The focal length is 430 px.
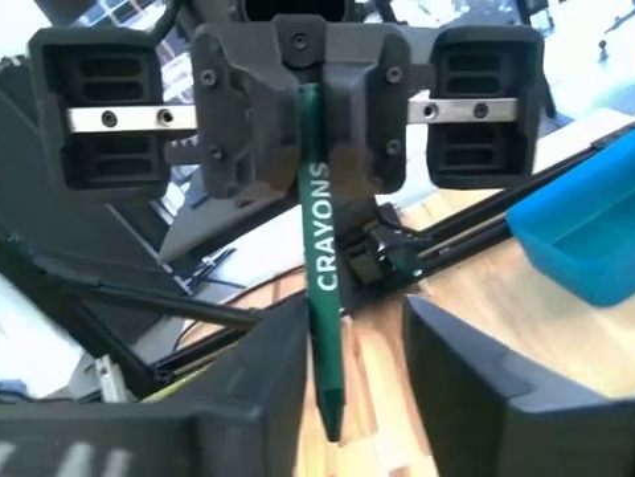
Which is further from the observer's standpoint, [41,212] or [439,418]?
[41,212]

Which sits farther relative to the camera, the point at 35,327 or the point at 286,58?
the point at 35,327

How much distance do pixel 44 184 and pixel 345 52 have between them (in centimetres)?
306.3

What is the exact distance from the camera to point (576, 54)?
291.4 centimetres

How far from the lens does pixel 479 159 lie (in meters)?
0.17

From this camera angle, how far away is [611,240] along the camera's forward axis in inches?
17.61

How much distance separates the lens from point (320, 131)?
128 millimetres

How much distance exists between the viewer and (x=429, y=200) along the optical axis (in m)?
0.68

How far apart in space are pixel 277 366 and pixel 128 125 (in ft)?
0.40

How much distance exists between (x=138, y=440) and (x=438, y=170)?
15.8 centimetres

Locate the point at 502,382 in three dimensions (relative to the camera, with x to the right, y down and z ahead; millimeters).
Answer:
(28, 21, 63)

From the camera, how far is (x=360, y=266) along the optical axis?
53.8 cm

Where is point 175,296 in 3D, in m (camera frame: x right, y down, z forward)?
(-0.183, 0.074, 0.554)

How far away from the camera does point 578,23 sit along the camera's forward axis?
116.21 inches

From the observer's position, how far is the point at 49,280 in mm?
523

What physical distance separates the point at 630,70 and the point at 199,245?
2712 millimetres

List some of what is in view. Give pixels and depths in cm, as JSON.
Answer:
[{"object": "green pen", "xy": [322, 286], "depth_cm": 10.9}]

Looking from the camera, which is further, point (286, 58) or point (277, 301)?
point (277, 301)
